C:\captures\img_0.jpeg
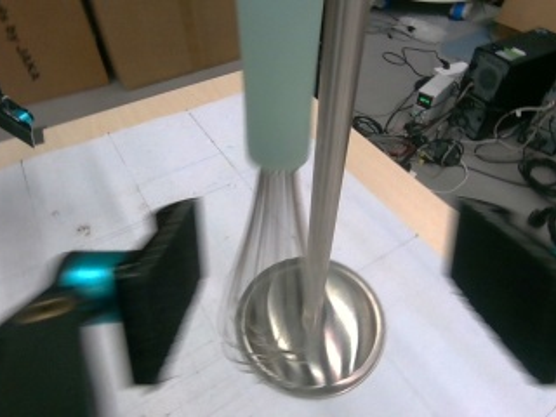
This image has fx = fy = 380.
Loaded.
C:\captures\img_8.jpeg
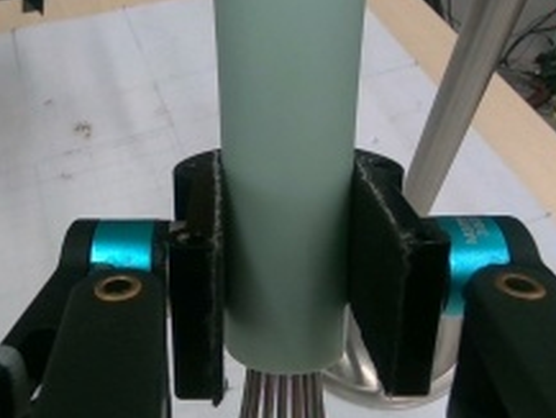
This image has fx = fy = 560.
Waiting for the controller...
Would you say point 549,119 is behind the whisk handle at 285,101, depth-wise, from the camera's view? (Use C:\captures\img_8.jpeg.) yes
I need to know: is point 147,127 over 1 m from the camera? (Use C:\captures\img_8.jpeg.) no
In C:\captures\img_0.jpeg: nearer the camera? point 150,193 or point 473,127 Of point 150,193 and point 473,127, the camera is closer to point 150,193.
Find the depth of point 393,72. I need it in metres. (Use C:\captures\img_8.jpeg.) From where the picture was taken, point 393,72 is about 0.56 m away.
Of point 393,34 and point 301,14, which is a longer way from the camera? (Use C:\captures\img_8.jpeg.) Comparing point 301,14 and point 393,34, the more distant object is point 393,34.
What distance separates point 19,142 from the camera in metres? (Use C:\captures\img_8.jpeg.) The distance between the lens and point 19,142 is 0.47 m.
